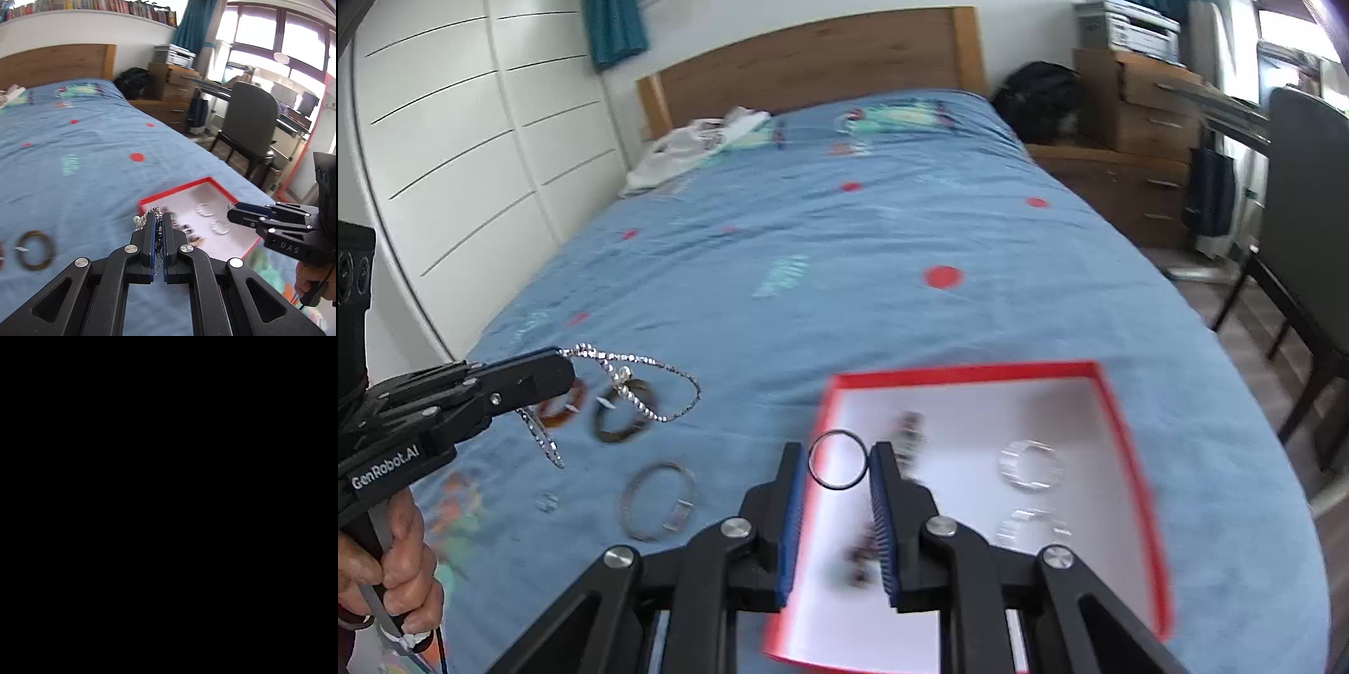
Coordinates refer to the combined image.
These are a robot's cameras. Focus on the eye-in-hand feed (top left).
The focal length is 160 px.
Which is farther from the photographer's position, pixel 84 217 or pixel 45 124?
pixel 45 124

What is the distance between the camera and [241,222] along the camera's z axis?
0.543 feet

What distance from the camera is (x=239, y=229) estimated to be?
31.9 centimetres

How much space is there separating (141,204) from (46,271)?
8.79 inches

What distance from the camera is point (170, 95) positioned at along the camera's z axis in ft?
5.300

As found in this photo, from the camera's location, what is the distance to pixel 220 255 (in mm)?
263

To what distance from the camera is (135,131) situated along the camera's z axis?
0.625 meters

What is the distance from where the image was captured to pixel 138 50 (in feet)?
4.667

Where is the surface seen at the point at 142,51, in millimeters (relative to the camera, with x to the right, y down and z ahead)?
(-269, -1345, 1460)

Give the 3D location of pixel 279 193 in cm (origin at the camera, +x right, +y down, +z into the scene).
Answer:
(117.6, 24.4, 135.8)

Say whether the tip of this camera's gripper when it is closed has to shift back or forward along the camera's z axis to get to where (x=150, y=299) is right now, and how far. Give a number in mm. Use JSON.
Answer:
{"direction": "forward", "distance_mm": 44}

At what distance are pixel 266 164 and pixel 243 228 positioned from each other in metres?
1.165

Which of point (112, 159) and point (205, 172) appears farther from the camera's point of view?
point (205, 172)

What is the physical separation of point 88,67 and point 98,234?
1.603 m

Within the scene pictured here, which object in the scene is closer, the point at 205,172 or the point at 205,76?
the point at 205,172

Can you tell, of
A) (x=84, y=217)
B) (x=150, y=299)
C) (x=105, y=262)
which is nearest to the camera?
(x=105, y=262)

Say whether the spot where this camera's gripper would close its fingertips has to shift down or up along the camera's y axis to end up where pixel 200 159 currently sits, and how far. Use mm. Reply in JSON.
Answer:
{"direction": "up", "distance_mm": 71}

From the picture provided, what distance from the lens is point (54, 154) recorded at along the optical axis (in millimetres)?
388

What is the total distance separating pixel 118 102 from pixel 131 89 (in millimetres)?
494

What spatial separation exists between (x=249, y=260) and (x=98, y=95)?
4.146 feet

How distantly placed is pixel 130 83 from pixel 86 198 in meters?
1.412

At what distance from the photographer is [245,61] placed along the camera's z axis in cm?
149.2

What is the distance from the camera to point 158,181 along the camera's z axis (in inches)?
15.75

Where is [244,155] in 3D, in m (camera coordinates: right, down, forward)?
(0.534, -0.092, 1.022)

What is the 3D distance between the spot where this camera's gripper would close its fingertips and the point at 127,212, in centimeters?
19.3

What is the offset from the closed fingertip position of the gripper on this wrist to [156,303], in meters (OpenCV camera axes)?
(-0.005, 0.154, 0.040)

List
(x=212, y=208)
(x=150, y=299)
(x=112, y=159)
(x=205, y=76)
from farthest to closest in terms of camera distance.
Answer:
(x=205, y=76), (x=112, y=159), (x=212, y=208), (x=150, y=299)
